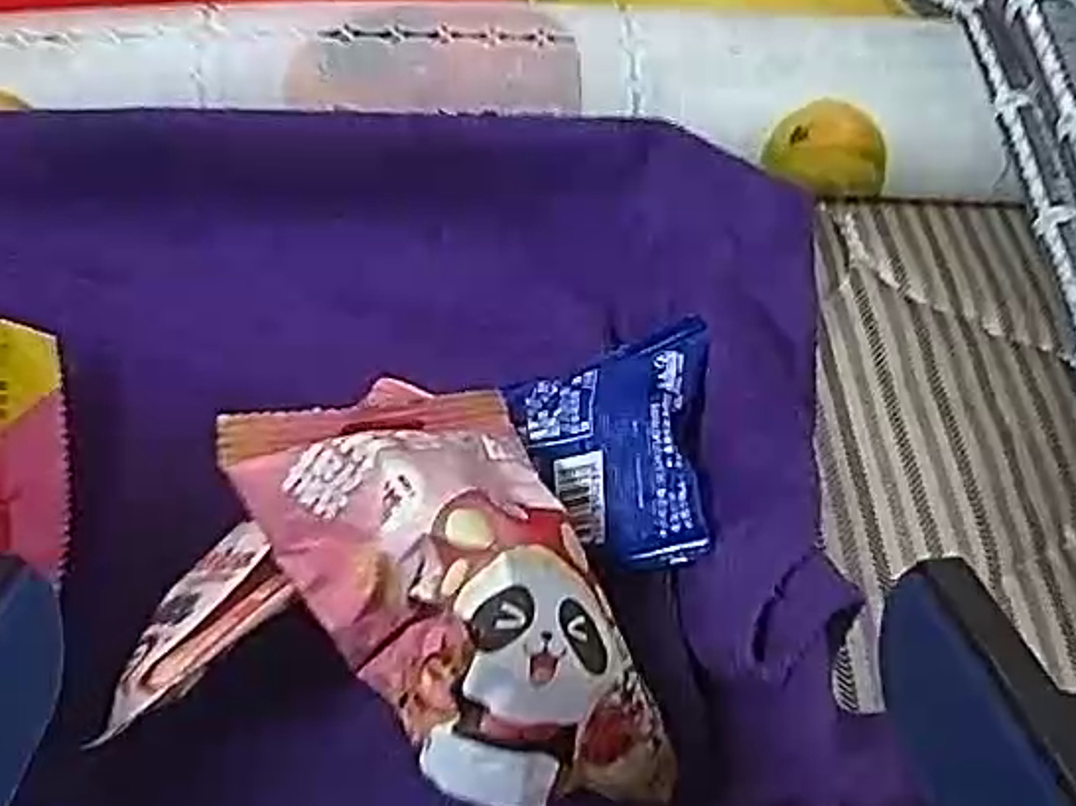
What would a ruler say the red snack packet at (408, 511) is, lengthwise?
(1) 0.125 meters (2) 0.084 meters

(2)

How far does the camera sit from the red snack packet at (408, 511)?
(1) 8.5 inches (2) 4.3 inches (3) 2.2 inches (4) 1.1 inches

(1)

